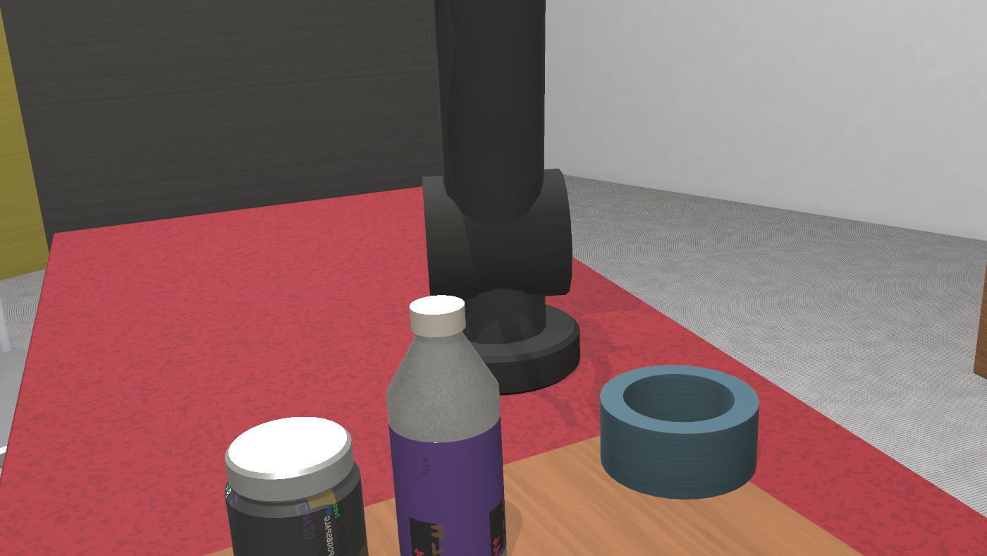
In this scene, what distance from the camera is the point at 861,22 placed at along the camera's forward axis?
3729 mm

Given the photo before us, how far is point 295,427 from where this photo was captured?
472 mm

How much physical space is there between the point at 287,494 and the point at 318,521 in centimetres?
1.9

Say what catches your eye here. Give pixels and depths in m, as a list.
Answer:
- bottle (445,439): 0.519 m

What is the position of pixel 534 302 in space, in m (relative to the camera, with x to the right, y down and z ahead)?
(0.035, 0.020, 0.816)

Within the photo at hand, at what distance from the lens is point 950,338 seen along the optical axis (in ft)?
9.114

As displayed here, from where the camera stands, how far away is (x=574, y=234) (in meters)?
3.943

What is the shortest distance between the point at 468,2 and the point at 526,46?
5.4 cm

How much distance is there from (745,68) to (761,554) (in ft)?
12.480

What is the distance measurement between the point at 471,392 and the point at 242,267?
0.708 m

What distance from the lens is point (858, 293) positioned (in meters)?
3.152

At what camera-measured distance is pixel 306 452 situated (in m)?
0.447

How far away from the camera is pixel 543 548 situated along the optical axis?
0.592m

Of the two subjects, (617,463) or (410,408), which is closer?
(410,408)

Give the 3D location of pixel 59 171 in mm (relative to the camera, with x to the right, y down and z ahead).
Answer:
(-595, -146, 1334)

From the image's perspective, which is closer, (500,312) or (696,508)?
(696,508)

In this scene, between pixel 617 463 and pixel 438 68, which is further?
pixel 438 68

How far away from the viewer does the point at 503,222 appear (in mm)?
770
